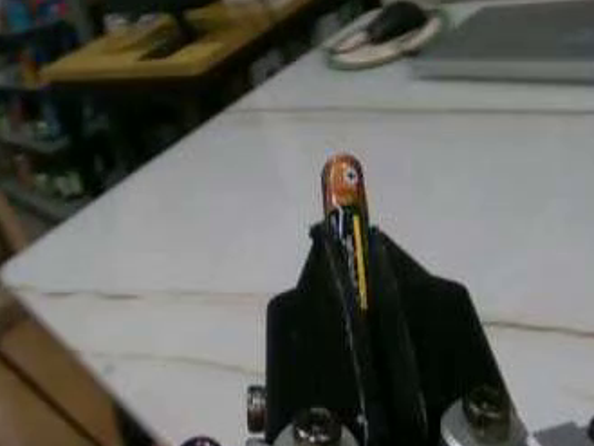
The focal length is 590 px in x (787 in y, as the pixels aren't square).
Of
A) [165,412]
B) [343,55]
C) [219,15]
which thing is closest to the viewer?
[165,412]

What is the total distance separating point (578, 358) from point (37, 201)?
3.58 m

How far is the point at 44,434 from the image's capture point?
1.95 metres

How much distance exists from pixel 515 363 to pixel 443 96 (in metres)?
0.42

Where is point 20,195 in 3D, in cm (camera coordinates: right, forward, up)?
(-173.1, 364.1, 12.4)

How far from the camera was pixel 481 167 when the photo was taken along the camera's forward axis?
0.60 m

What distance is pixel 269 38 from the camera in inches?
64.99

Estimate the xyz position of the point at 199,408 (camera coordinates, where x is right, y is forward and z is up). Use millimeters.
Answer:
(-79, 466, -113)

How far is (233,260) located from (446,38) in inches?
17.70

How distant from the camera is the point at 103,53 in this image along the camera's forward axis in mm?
2059

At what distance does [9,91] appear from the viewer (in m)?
3.53

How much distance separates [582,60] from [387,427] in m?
0.66

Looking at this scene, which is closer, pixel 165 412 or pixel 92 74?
pixel 165 412

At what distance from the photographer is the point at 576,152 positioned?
1.857ft

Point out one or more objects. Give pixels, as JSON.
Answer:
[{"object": "thin dark wrapper", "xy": [356, 320]}]

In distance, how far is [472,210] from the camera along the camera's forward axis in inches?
21.64

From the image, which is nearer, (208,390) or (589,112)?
(208,390)

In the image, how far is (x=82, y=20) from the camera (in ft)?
9.62
